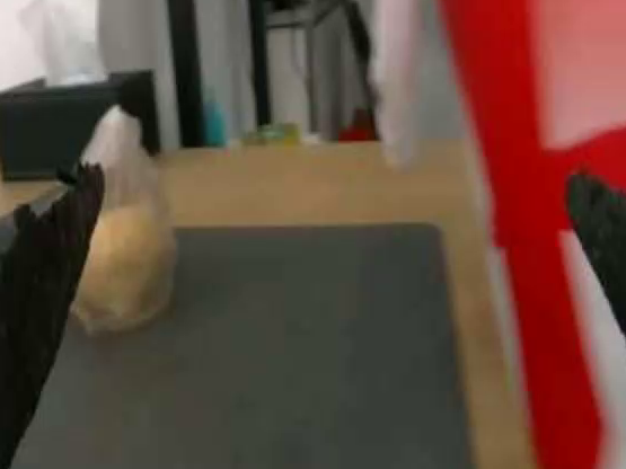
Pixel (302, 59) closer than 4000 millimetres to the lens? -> Yep.
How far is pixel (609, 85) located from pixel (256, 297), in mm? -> 341 millimetres.
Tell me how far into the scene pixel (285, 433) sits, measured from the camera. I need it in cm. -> 33.7 centimetres.
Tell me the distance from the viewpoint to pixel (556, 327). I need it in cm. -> 19.4 centimetres.
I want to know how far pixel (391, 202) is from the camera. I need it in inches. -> 24.0 inches.
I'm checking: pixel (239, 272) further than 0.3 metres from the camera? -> Yep.
